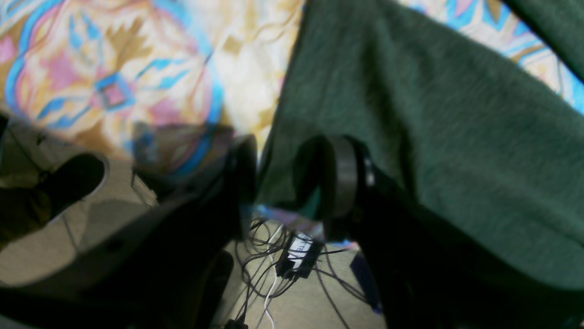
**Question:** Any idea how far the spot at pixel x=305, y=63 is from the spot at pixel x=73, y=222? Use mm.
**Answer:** 1060 millimetres

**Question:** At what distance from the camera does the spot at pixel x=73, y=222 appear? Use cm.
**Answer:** 83.9 centimetres

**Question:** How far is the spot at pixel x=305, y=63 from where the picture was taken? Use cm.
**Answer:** 11.2 centimetres

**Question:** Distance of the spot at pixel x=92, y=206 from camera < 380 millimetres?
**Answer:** no

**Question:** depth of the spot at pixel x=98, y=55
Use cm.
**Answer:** 10.3 centimetres

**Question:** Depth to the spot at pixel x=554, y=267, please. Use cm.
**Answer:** 15.5 centimetres

